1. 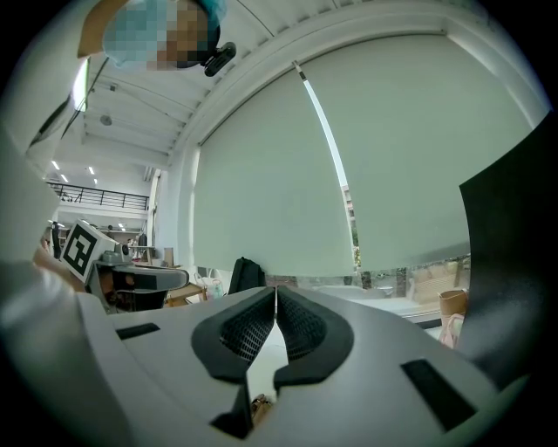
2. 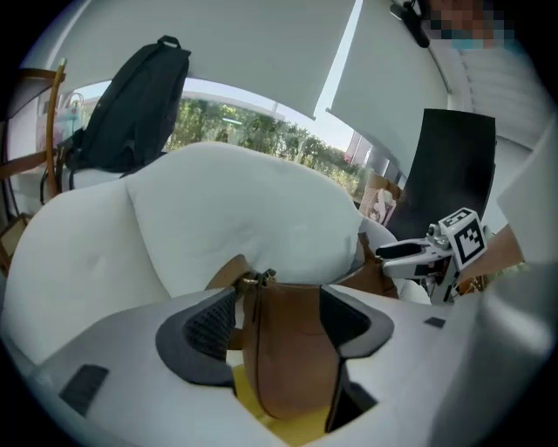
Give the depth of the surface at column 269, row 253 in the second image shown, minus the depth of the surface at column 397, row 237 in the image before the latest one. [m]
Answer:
-0.250
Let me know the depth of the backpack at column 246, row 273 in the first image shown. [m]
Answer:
0.836
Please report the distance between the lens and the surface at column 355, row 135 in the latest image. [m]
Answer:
0.571
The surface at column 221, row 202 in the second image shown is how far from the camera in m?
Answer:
0.174
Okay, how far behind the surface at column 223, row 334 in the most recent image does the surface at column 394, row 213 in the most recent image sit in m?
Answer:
0.422
